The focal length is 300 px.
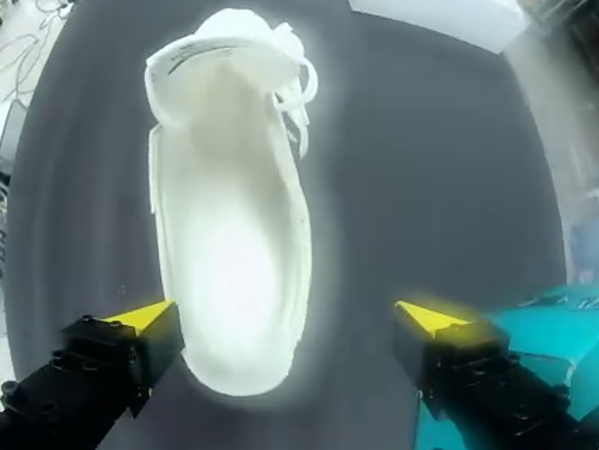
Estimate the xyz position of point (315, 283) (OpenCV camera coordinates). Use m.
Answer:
(0.013, 0.047, 0.236)

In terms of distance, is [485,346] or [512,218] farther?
[512,218]

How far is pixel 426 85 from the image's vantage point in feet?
1.00

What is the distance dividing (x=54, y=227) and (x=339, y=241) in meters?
0.25

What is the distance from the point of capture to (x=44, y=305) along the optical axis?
0.592 ft

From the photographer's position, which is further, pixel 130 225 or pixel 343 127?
pixel 343 127

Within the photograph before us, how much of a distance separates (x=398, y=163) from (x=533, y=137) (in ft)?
0.97

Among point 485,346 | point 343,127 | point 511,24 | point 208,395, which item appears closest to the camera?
point 485,346

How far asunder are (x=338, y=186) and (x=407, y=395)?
0.690 ft

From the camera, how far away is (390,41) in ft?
1.00

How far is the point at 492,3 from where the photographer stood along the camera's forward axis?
0.26m

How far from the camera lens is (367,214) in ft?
0.84

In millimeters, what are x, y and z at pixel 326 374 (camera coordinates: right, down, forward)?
(23, 126, 225)

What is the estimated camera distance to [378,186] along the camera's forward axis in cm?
26.4

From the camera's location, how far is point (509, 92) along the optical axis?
1.154 ft

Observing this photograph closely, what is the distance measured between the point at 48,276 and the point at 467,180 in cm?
42.8

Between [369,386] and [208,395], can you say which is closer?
[208,395]

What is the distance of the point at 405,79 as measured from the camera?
0.30 metres

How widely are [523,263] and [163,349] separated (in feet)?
1.28

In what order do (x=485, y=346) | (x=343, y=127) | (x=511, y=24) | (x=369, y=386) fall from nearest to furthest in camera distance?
(x=485, y=346) → (x=369, y=386) → (x=343, y=127) → (x=511, y=24)

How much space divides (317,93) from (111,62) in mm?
219

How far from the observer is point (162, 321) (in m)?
0.09

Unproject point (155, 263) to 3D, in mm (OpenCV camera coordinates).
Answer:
(-112, 32, 211)
